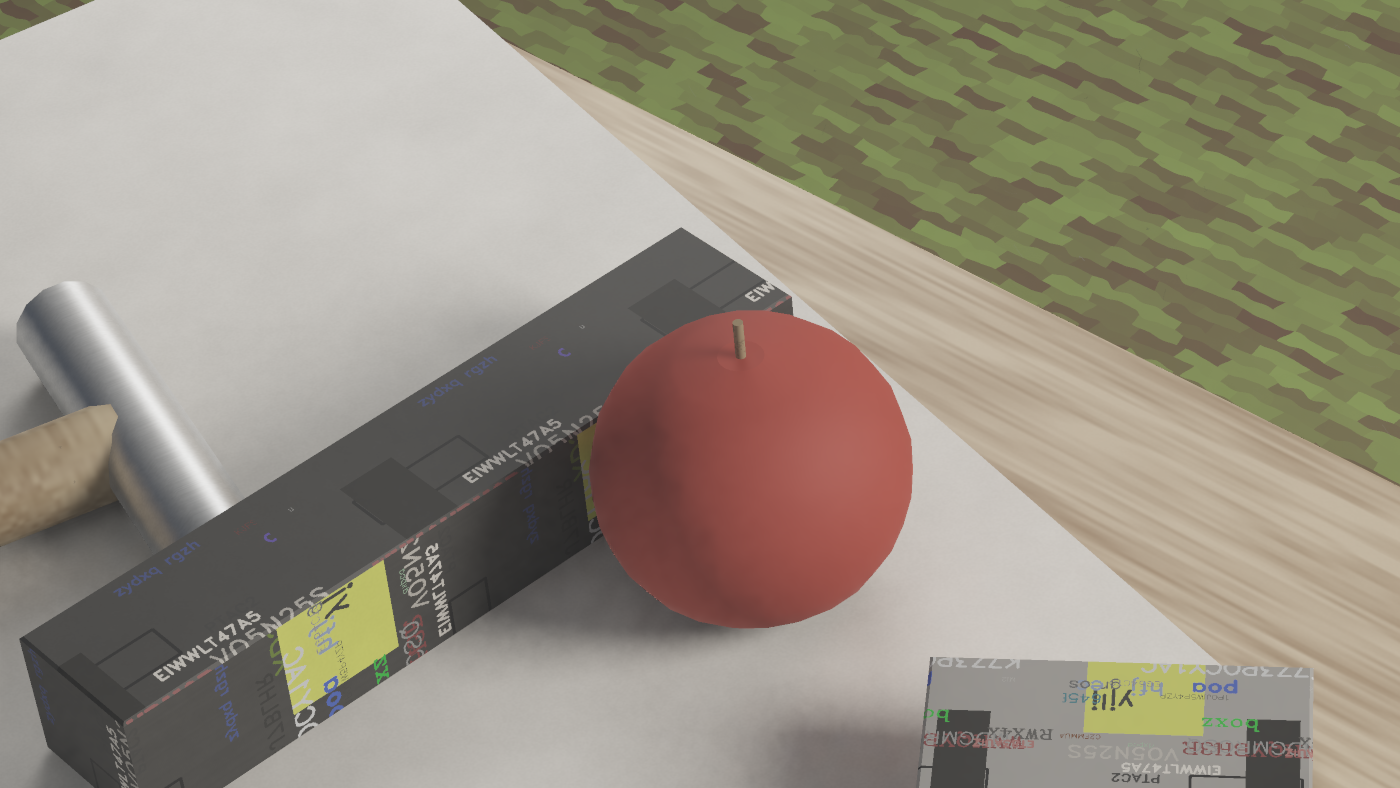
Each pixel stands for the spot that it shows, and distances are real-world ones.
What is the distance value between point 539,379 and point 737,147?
1194 mm

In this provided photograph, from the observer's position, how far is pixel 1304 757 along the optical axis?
0.88m

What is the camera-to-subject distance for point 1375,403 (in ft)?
6.47

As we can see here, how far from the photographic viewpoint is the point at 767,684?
95.2 centimetres

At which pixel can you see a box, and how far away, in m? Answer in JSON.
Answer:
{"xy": [364, 545], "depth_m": 0.944}

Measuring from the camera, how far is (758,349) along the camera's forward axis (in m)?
0.94

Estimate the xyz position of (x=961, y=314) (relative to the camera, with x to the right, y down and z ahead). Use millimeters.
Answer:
(69, -21, 1051)

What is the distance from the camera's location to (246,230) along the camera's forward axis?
1.10 meters

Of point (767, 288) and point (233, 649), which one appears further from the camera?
point (767, 288)

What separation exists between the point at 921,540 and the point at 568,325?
0.341 feet

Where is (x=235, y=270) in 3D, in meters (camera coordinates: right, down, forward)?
(-0.127, -0.034, 1.089)

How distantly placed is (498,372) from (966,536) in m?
0.12

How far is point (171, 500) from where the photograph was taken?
98.1 cm

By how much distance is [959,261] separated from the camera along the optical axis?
2.08 meters

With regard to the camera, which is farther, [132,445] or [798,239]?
[798,239]

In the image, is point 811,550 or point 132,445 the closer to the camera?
point 811,550

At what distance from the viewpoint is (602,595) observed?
0.98 meters

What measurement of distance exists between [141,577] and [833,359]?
171 millimetres
